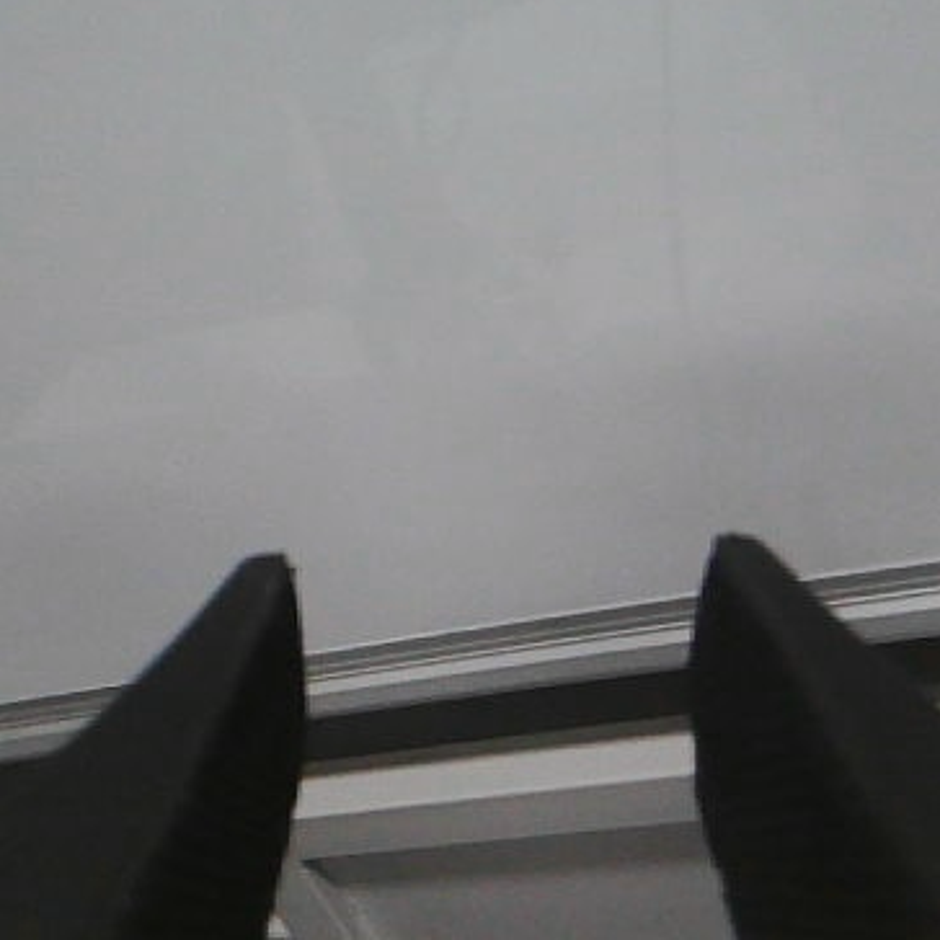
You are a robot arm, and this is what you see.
The in-plane displacement between the gripper axis and the board @ x=494, y=89 amounts to 0.0 cm left and 1.8 cm up.
The axial distance from the jaws to the board @ x=494, y=89 is 16.6 cm.
